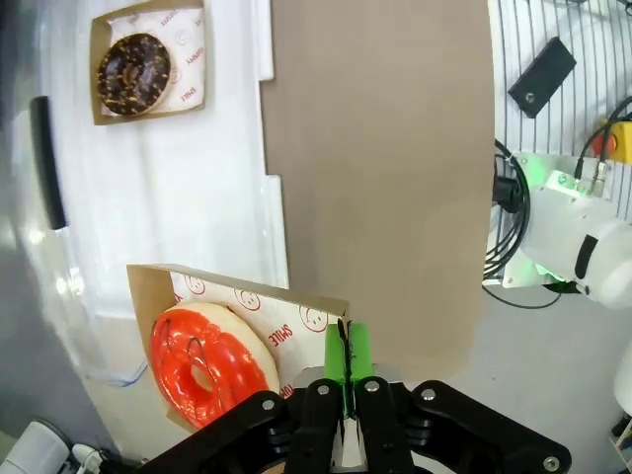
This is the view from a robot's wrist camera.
How far from the camera would you say the cardboard box at pixel x=247, y=301 is?
Answer:
approximately 18.3 centimeters
Now determine: the red-glazed donut at pixel x=202, y=360 or point x=618, y=272, which is farther from the camera?
Answer:
point x=618, y=272
I need to know: is point x=22, y=131 nearer the camera than point x=552, y=257 is? Reply YES or NO.
Answer:
YES
How far back from the lens is point x=527, y=74?
Answer:
approximately 45.2 centimeters
Compute the depth of point x=538, y=113 in camera coordinates.
Answer:
approximately 48.0 centimeters
